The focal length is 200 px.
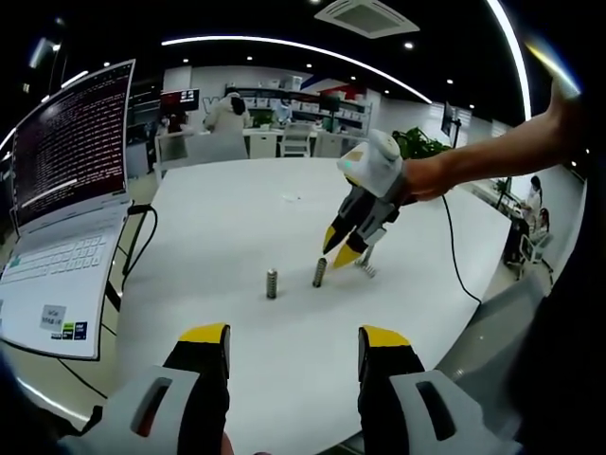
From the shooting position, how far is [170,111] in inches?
86.07

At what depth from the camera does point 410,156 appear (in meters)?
0.77

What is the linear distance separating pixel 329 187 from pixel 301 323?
2.001ft

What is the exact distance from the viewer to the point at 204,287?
30.8cm

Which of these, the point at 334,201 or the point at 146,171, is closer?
the point at 334,201

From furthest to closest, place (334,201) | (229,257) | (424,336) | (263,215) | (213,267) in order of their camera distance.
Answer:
1. (334,201)
2. (263,215)
3. (229,257)
4. (213,267)
5. (424,336)

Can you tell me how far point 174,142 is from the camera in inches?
65.31

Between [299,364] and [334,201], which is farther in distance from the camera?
[334,201]

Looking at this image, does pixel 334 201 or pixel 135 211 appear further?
pixel 334 201

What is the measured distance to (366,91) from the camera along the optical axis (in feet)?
16.98

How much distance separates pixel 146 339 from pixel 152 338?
0.01 metres

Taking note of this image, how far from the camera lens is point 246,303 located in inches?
11.63

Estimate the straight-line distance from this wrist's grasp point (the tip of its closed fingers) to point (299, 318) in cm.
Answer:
17.9

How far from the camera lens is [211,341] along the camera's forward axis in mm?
80

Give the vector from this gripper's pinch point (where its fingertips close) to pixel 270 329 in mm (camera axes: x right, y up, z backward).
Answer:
(-43, -73, -146)

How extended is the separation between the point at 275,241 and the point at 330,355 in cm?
27.3

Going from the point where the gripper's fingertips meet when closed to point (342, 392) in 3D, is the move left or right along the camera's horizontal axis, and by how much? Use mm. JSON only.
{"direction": "right", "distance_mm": 52}

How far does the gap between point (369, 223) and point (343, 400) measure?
0.783ft

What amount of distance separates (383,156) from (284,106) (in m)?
4.61

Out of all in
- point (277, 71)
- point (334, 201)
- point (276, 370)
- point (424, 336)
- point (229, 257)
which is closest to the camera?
point (276, 370)

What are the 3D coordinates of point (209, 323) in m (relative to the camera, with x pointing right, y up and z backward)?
(-0.129, -0.128, -0.254)

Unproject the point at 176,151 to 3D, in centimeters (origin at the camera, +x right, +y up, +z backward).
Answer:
(-131.1, 92.5, -173.4)

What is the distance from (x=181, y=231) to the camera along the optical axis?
434mm

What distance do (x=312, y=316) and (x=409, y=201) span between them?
0.746 feet

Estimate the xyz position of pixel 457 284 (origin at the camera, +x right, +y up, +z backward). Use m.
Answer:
(0.385, -0.115, -0.357)

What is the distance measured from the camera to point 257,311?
0.29 meters

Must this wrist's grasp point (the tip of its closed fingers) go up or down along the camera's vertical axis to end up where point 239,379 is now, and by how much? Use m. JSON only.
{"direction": "down", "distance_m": 0.117}
